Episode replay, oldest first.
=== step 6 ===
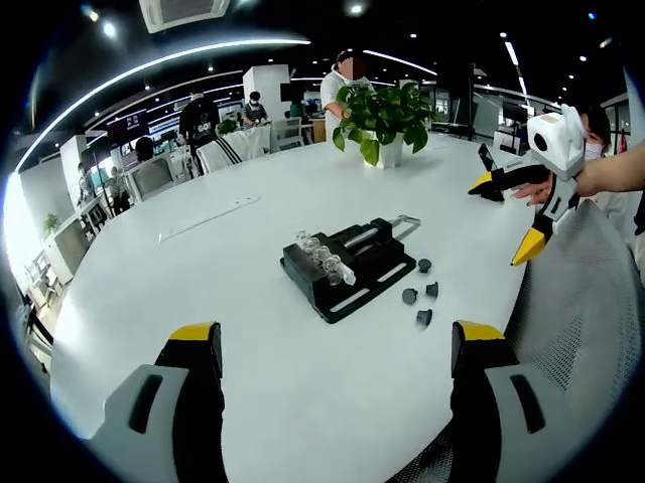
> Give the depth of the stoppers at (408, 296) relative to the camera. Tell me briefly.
The stoppers at (408, 296) are at a depth of 22.7 centimetres.
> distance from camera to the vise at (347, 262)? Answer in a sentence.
The camera is separated from the vise at (347, 262) by 23.9 centimetres.
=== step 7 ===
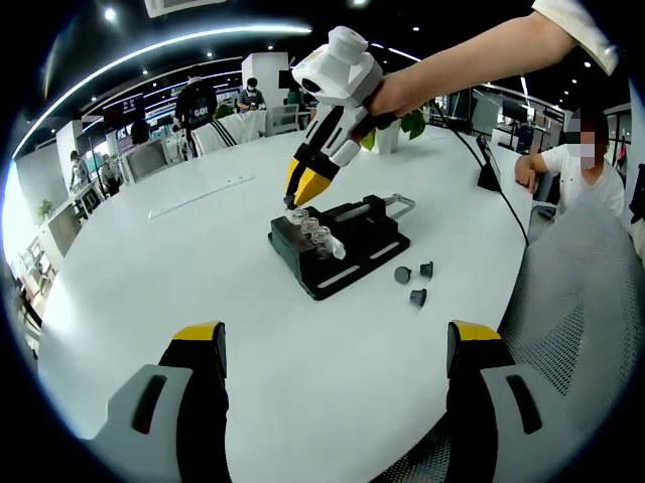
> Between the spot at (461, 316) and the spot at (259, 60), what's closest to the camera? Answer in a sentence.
Of the spot at (259, 60) and the spot at (461, 316), the one nearer the lens is the spot at (461, 316).
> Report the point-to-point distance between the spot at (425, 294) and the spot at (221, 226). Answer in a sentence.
Going straight from the spot at (425, 294) to the spot at (221, 226) covers 32.5 centimetres.
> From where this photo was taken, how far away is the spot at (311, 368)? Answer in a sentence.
The spot at (311, 368) lies at roughly 14.9 centimetres from the camera.
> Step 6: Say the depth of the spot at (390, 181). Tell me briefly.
The spot at (390, 181) sits 58.8 centimetres from the camera.
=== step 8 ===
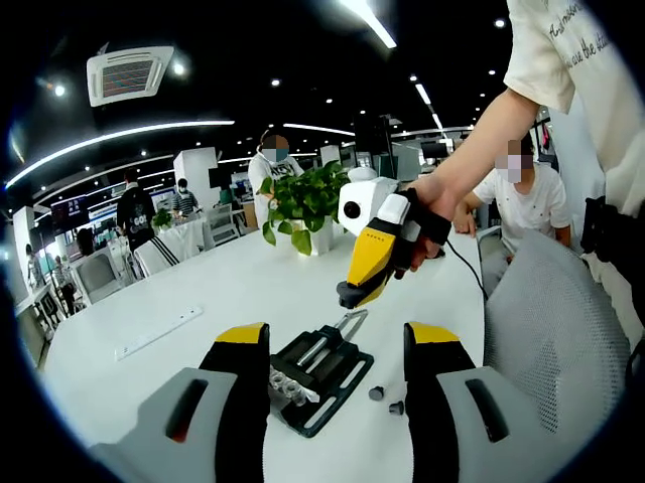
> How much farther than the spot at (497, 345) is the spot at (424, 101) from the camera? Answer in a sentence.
The spot at (424, 101) is farther from the camera than the spot at (497, 345) by 388.1 centimetres.
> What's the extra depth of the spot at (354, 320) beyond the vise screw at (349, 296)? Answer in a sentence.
Measured from the camera, the spot at (354, 320) sits behind the vise screw at (349, 296) by 24.1 centimetres.
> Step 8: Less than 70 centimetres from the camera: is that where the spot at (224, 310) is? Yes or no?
yes
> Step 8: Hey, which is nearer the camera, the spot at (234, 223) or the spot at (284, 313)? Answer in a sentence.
Checking the spot at (234, 223) against the spot at (284, 313), the one with less depth is the spot at (284, 313).
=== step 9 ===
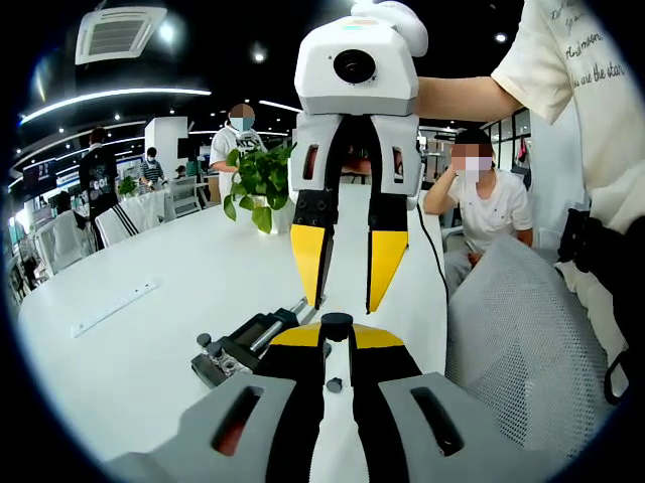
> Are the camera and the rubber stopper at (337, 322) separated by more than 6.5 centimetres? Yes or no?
yes
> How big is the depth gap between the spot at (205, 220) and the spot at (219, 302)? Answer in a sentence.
Compared with the spot at (219, 302), the spot at (205, 220) is farther from the lens by 55.2 centimetres.
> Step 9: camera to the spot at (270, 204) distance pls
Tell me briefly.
The camera depth at the spot at (270, 204) is 61.5 centimetres.
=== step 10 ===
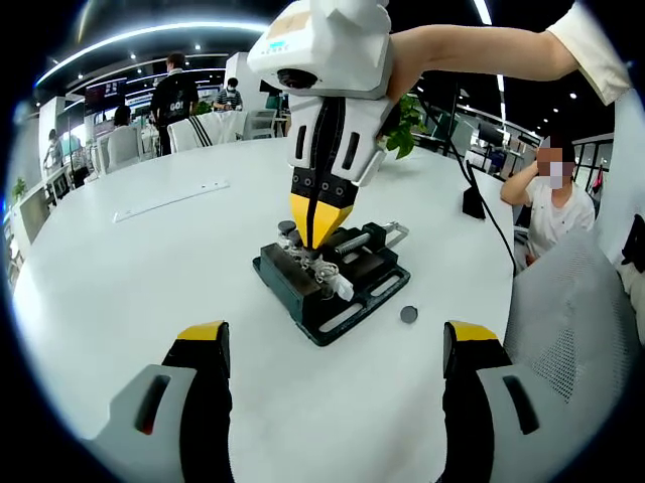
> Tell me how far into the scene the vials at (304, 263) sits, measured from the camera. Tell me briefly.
The depth of the vials at (304, 263) is 19.3 centimetres.
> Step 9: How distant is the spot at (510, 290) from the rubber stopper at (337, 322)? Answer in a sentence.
A straight line from the rubber stopper at (337, 322) to the spot at (510, 290) would be 25.2 centimetres long.
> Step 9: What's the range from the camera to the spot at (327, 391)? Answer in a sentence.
The estimated depth of the spot at (327, 391) from the camera is 19.5 centimetres.
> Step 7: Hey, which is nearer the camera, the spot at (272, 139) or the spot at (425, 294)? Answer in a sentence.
The spot at (272, 139) and the spot at (425, 294) differ in depth, and the closer of them is the spot at (425, 294).
